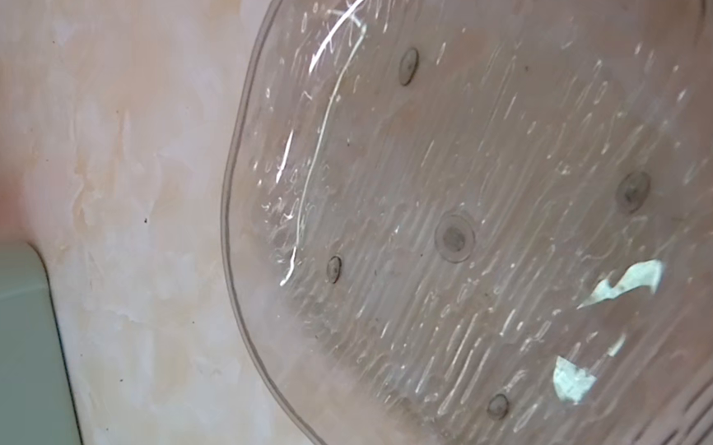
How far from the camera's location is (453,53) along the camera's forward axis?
0.493 ft

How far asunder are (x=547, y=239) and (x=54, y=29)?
0.255 meters

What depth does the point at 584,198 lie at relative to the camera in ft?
0.435

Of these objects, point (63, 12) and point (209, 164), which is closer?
point (209, 164)

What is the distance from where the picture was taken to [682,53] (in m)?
0.119

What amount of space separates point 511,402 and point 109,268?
212 millimetres

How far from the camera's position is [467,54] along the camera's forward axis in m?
0.148

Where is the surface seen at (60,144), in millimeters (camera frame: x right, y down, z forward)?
(-153, -36, 291)

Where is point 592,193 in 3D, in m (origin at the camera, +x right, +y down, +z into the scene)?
(0.055, -0.006, 0.132)

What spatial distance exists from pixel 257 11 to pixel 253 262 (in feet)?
0.265

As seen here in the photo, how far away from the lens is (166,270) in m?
0.246

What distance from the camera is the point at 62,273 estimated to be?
31.0cm

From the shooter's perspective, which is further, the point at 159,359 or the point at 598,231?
the point at 159,359

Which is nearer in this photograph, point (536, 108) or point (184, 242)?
point (536, 108)

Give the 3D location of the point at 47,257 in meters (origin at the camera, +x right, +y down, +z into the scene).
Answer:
(-0.181, 0.020, 0.321)

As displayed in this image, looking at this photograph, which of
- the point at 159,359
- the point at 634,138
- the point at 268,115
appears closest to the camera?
the point at 634,138

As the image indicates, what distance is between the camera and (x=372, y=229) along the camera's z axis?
0.563 ft

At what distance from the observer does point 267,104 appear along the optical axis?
0.195 metres

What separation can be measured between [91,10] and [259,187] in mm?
124

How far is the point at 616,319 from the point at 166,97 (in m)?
0.184

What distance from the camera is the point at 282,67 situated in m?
0.189

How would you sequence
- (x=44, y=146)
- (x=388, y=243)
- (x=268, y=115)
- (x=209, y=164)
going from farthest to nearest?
(x=44, y=146), (x=209, y=164), (x=268, y=115), (x=388, y=243)

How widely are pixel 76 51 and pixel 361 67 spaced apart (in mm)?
169
